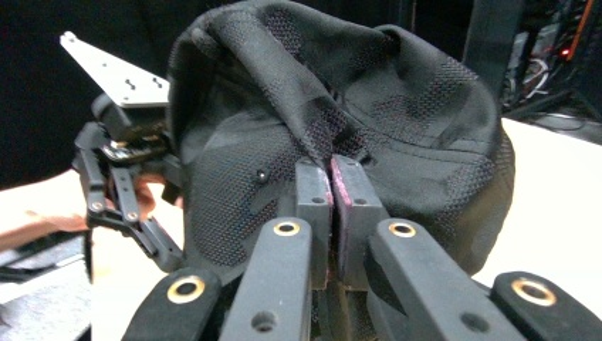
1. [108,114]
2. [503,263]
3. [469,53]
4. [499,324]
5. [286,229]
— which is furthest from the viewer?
[469,53]

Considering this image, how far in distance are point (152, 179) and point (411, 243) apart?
25.4 cm

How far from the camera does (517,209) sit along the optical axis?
0.33 m

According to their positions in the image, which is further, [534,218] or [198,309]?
[534,218]

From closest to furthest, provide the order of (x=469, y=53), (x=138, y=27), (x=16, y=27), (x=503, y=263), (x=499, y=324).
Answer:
(x=499, y=324)
(x=503, y=263)
(x=16, y=27)
(x=138, y=27)
(x=469, y=53)

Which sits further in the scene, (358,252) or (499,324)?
(358,252)

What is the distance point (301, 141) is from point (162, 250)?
0.15 meters

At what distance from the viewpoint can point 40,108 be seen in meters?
1.03

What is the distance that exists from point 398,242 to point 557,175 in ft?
1.35

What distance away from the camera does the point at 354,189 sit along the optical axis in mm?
86

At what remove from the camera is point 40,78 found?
99.4 cm

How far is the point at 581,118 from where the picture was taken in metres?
1.63

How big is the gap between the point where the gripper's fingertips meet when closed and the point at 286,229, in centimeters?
4.1

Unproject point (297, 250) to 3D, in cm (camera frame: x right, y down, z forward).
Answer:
(-0.1, 1.7, 6.4)

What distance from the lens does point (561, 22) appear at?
1.57m

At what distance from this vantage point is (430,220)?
99mm

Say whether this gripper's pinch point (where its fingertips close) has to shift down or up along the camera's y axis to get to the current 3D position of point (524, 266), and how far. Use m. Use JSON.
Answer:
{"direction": "down", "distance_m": 0.082}

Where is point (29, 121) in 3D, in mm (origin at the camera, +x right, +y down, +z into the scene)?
(-903, -162, 1020)

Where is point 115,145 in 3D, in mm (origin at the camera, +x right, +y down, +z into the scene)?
(-143, -19, 238)

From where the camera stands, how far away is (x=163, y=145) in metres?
0.26

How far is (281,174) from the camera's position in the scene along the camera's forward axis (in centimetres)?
11.6

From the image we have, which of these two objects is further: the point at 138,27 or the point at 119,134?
the point at 138,27

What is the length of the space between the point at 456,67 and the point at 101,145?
24.1cm

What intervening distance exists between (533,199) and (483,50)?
4.201 feet

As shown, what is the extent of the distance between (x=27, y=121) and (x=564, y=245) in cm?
138.6

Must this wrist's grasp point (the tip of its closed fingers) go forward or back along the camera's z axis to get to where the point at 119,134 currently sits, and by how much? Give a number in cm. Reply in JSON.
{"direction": "forward", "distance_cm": 11.9}

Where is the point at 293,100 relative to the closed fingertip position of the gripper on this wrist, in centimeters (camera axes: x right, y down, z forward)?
(-1.2, -3.2, 0.2)
